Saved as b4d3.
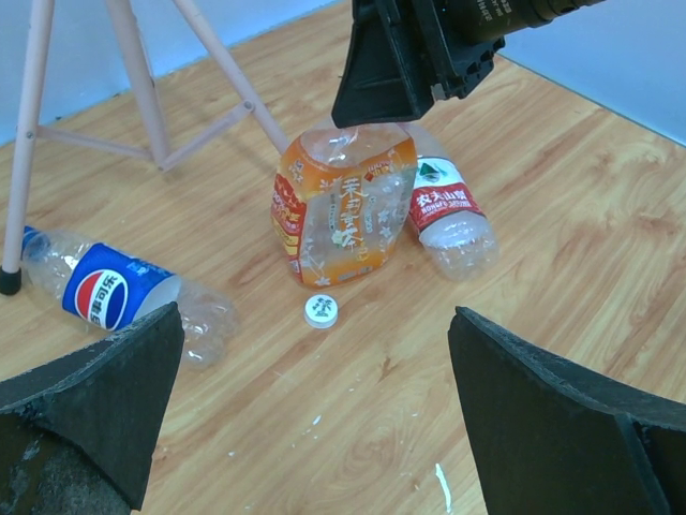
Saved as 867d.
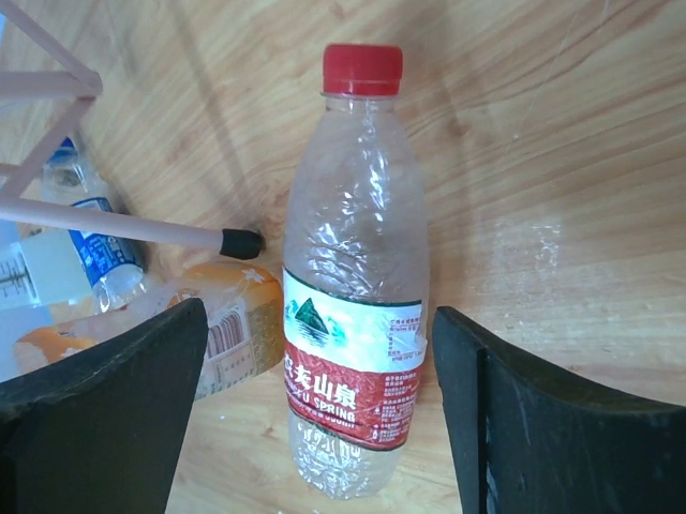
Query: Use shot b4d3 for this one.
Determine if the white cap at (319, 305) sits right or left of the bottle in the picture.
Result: right
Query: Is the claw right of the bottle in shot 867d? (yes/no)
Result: no
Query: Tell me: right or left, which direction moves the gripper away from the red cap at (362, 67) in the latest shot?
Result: left
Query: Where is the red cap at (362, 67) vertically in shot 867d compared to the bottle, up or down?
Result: up
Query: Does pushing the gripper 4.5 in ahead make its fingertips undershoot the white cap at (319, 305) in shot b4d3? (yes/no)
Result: yes
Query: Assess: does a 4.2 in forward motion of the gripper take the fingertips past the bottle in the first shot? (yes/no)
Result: no
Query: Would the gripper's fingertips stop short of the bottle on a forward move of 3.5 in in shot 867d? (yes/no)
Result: no
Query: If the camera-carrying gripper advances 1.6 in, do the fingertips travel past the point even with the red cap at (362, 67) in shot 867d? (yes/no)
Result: no
